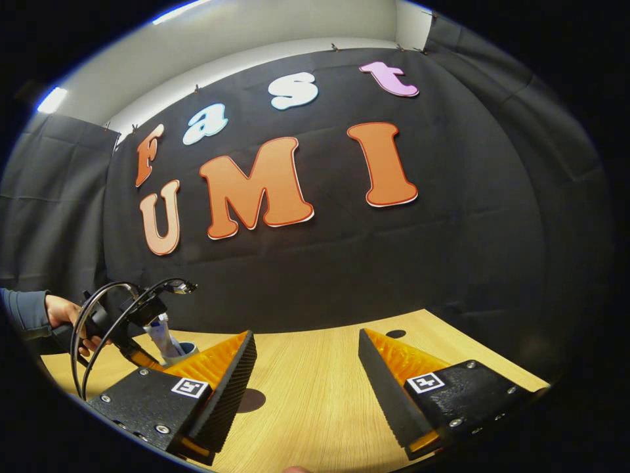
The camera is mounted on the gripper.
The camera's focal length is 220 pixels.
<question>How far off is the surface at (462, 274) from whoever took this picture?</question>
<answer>0.494 m</answer>
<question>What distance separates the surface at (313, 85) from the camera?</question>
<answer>0.589 m</answer>
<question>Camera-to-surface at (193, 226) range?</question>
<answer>0.671 m</answer>
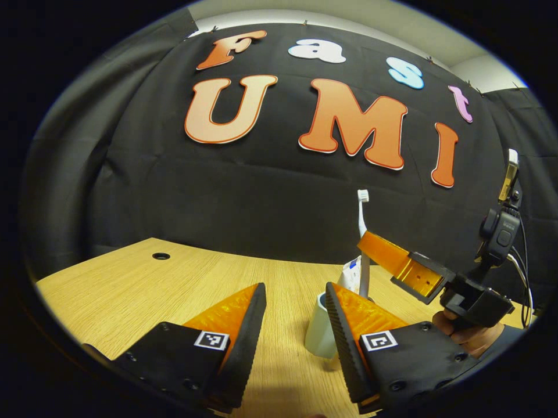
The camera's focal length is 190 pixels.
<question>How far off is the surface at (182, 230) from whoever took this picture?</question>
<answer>0.621 m</answer>
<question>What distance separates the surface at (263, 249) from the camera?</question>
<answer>0.625 m</answer>
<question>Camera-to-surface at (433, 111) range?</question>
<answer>0.537 m</answer>
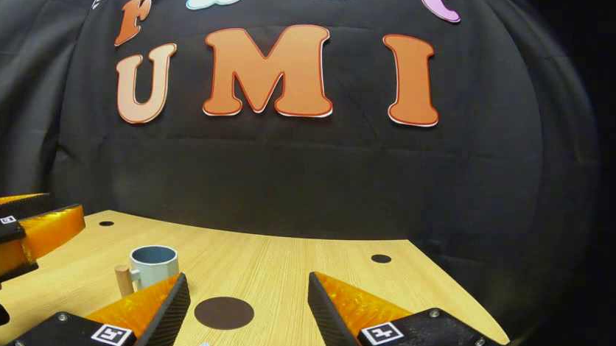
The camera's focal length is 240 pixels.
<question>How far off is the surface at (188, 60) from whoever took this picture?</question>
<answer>0.610 m</answer>
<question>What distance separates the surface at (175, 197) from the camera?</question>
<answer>0.670 m</answer>
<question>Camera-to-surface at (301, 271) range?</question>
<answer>0.443 m</answer>
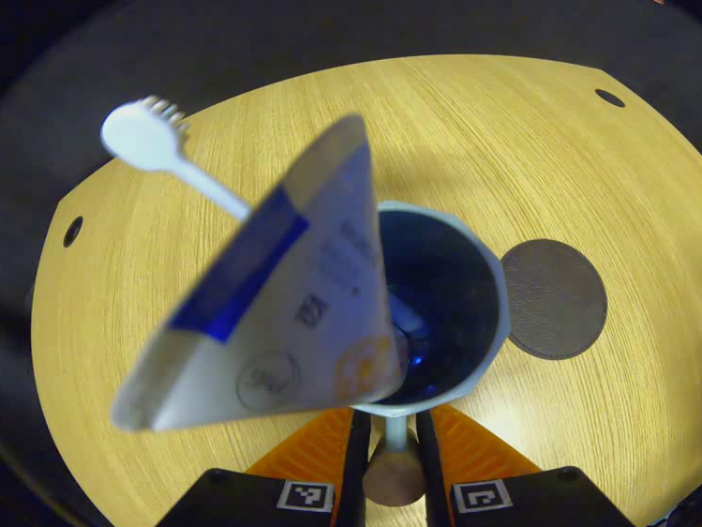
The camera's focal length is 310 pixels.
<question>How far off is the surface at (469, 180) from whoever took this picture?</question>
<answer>0.275 m</answer>
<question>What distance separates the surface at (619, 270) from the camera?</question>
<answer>0.210 m</answer>
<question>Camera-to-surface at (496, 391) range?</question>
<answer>0.193 m</answer>
